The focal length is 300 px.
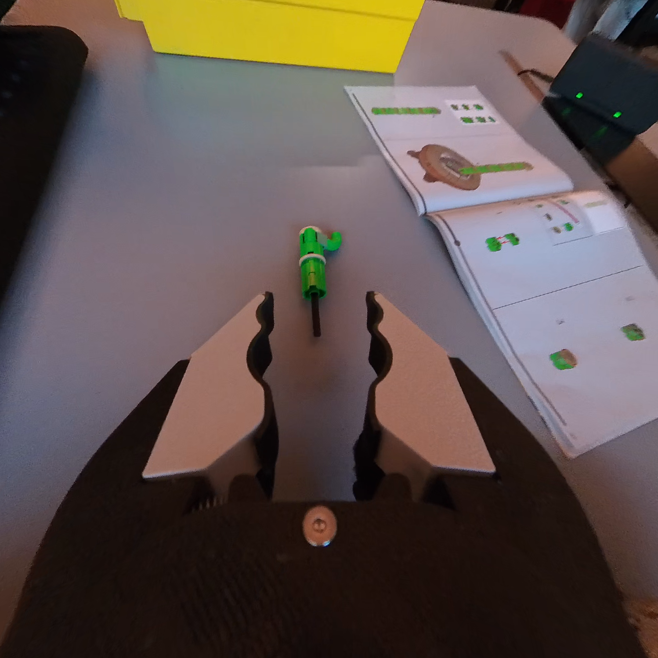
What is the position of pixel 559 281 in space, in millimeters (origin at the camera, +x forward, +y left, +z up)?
(232, -179, 38)

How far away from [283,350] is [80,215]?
0.17 meters

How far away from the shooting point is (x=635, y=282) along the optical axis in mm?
247

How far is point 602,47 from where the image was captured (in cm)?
34.0

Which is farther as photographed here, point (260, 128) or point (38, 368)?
point (260, 128)

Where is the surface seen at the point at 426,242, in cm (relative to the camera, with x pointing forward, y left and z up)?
(23.3, -7.7, 7.0)

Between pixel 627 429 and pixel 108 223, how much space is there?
0.36 meters

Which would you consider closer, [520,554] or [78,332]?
[520,554]

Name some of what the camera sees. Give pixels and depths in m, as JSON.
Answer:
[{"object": "table", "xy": [185, 196], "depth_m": 0.214}]

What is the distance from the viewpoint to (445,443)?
0.07m

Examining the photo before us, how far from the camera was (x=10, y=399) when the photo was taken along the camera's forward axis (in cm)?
14.2

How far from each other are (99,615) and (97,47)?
1.436ft

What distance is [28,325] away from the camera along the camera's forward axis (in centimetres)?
15.8

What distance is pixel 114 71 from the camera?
264 millimetres

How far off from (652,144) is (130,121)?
588 millimetres

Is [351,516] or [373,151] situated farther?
[373,151]

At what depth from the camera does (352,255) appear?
21.6 centimetres

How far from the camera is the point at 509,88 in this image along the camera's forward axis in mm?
378
